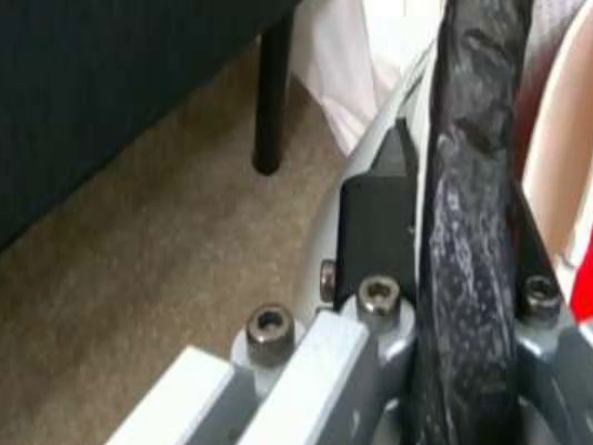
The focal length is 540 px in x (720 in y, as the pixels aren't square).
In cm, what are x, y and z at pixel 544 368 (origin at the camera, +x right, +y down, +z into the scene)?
(4.1, 1.9, 8.7)

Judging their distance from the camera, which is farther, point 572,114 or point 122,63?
point 122,63

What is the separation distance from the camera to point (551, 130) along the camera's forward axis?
14.4cm

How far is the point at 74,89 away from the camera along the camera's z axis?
0.23 meters

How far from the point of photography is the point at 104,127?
0.26 metres

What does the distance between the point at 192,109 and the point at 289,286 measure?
15.9cm

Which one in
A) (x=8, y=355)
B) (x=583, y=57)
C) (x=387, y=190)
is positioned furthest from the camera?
(x=8, y=355)

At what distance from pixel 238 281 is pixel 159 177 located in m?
0.10

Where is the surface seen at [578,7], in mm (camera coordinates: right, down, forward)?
(80, -46, 141)

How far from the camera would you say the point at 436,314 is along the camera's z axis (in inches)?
3.38

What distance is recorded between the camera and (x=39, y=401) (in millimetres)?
422

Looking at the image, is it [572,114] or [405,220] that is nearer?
[405,220]

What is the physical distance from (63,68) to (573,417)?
20.4 cm

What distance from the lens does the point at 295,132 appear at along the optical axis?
525 millimetres

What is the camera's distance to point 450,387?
0.08 metres

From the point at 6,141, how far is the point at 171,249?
0.25 metres

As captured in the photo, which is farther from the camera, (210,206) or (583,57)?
(210,206)

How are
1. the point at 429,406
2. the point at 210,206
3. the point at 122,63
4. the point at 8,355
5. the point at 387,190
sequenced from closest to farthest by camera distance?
1. the point at 429,406
2. the point at 387,190
3. the point at 122,63
4. the point at 8,355
5. the point at 210,206

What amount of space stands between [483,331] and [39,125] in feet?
0.66

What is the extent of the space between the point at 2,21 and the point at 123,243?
290 millimetres

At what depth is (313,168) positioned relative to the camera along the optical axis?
20.22 inches

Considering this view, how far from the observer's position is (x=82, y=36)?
0.713 ft

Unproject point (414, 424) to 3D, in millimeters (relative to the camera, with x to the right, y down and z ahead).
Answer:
(19, 25, 89)
